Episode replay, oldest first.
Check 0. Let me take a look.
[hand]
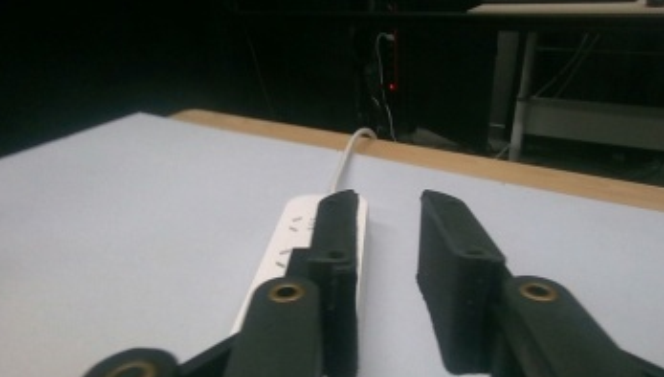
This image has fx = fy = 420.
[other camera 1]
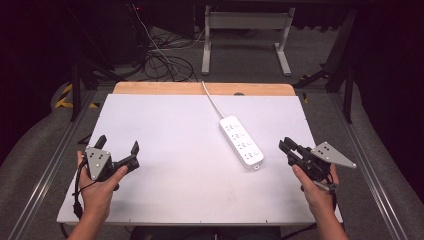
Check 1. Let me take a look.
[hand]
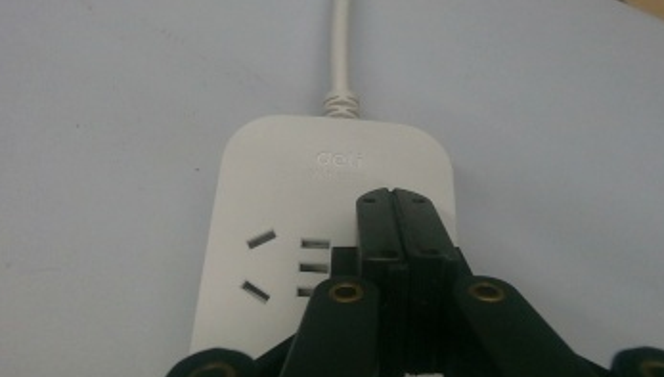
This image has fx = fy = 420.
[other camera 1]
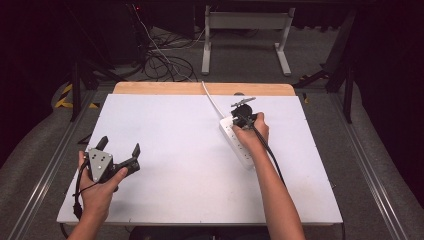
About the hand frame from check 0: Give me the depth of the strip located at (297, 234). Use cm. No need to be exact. 30
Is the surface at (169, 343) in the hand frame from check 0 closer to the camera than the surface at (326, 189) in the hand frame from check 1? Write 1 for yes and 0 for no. 0
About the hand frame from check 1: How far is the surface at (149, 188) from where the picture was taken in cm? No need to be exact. 15
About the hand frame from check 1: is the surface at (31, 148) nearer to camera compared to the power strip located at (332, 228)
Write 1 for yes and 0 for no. 0
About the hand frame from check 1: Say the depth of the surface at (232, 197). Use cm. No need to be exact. 12
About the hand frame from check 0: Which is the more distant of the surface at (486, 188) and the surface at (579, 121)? surface at (579, 121)
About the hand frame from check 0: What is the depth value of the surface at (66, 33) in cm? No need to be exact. 87
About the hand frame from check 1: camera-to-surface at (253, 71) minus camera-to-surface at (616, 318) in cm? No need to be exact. 3
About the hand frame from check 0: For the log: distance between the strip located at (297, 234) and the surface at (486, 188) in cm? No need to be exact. 21
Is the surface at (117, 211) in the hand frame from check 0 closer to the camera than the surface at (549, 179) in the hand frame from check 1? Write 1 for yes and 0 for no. 0
